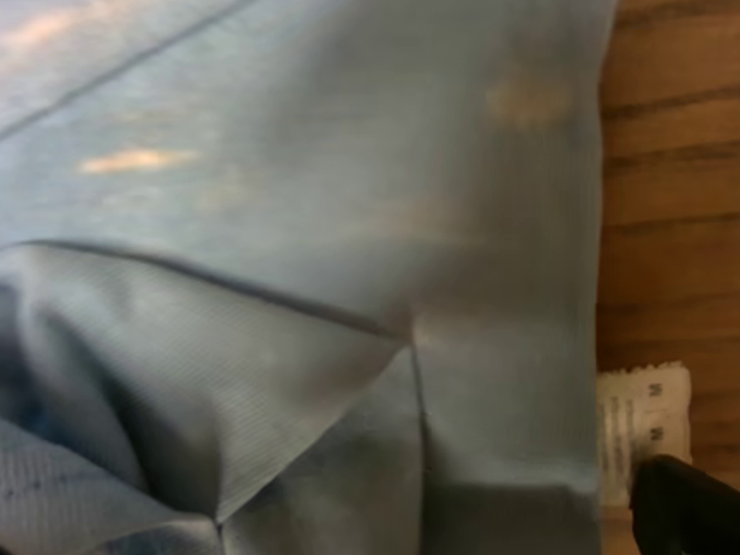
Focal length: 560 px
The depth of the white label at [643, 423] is 9.5 cm.
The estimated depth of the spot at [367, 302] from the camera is 9.2 cm.
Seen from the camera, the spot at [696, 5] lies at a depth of 7.5 cm.
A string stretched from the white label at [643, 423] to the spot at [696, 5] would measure 6.5 cm.
